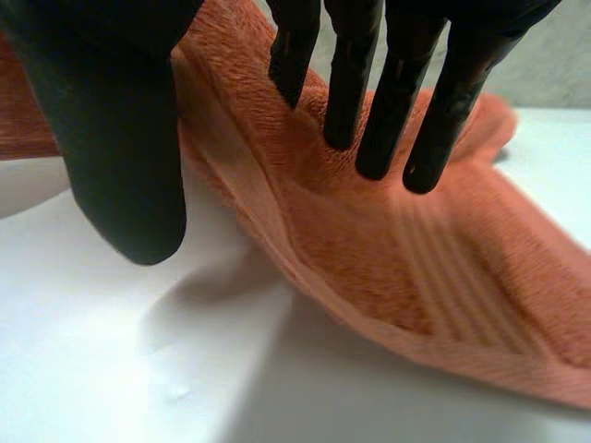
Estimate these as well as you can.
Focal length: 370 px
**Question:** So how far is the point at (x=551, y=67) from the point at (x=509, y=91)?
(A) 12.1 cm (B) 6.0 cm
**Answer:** (B) 6.0 cm

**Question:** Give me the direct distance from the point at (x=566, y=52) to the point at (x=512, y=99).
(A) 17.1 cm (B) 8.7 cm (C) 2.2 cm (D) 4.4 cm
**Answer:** (B) 8.7 cm

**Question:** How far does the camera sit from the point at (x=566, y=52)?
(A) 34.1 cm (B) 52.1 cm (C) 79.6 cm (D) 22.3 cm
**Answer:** (B) 52.1 cm

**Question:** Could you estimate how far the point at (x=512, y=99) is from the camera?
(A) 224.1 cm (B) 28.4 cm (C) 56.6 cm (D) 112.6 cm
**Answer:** (C) 56.6 cm

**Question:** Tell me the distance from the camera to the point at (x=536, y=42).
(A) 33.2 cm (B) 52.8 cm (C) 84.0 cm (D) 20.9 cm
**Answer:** (B) 52.8 cm

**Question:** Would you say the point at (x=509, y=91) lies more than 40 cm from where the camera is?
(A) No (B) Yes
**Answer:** (B) Yes

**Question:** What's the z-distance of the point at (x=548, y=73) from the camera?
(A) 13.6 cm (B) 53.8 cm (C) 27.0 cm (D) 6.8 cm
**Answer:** (B) 53.8 cm

